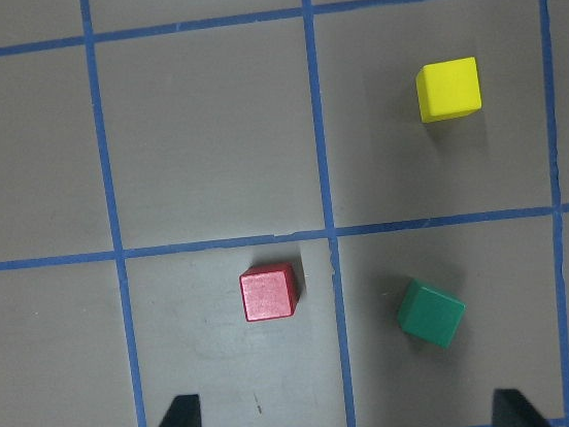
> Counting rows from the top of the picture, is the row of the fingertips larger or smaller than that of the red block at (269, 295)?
larger
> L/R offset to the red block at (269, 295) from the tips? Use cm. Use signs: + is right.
-4.9
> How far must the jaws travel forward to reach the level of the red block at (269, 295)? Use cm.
31.1
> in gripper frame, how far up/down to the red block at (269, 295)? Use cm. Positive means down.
4.0
